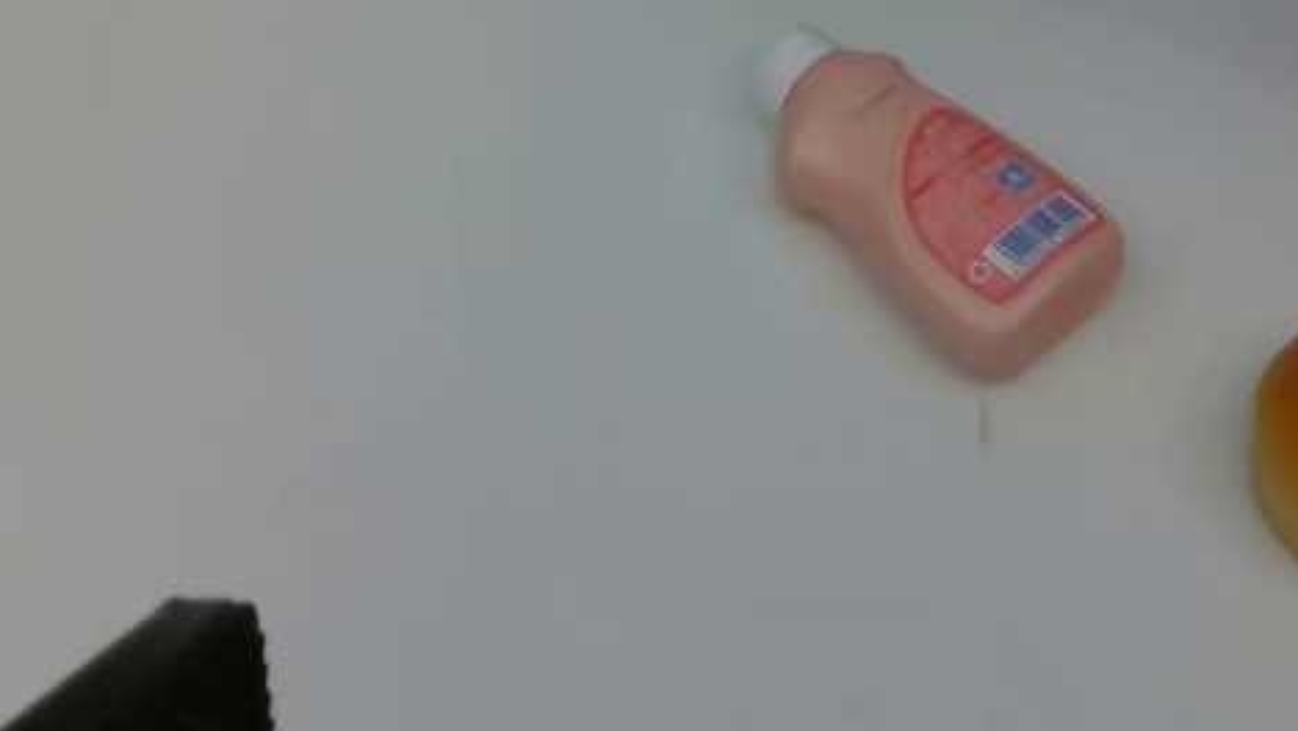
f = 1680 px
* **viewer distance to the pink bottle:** 41.2 centimetres
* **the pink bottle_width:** 4.7 centimetres
